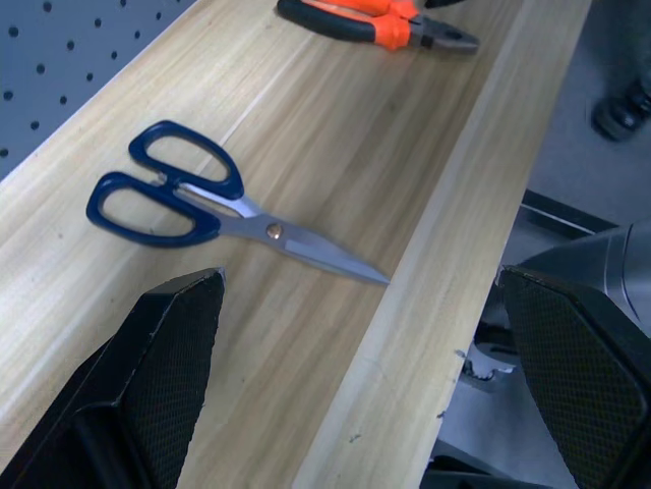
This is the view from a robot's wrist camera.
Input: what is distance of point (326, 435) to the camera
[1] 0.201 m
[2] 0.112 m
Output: 1
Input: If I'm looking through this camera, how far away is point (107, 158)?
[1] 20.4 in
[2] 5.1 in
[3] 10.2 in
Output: 3
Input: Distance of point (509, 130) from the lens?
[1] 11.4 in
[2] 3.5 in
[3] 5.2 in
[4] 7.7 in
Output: 1
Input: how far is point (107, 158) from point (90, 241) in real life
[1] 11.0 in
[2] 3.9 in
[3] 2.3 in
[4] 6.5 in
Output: 3
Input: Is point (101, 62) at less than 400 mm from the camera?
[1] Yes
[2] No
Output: 1
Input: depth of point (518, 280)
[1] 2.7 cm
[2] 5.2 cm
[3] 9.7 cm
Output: 3
